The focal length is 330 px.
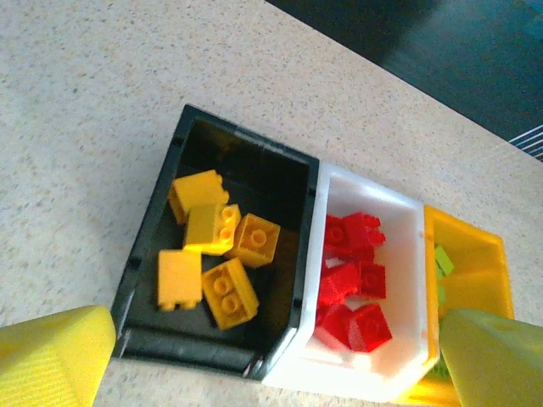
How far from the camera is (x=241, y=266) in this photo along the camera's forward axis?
0.28 metres

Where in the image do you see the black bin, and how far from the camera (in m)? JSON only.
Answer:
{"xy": [255, 162], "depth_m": 0.288}

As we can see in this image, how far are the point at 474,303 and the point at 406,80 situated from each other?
34.6 cm

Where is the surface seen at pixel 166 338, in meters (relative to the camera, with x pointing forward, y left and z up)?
(0.223, 0.071, -0.092)

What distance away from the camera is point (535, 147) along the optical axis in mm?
603

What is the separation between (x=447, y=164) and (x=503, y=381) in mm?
491

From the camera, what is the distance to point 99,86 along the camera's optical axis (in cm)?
30.6

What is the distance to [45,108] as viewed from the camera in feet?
0.92

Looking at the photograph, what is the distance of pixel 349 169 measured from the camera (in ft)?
1.34

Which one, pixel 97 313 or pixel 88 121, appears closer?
pixel 97 313

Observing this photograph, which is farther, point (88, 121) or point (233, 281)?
point (88, 121)

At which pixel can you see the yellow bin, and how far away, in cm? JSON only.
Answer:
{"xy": [475, 246], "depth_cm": 36.7}

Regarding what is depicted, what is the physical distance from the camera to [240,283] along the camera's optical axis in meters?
0.26

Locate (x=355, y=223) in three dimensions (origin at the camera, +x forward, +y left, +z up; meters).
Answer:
(0.311, -0.079, -0.019)

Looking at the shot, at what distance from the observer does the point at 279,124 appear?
1.257 ft

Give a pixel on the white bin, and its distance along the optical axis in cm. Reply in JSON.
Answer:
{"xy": [413, 289], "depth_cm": 29.1}

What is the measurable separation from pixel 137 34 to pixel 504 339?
1.284 ft

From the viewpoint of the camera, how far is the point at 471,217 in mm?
480

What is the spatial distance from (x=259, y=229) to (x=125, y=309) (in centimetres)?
12.3

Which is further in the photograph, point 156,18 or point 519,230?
point 519,230
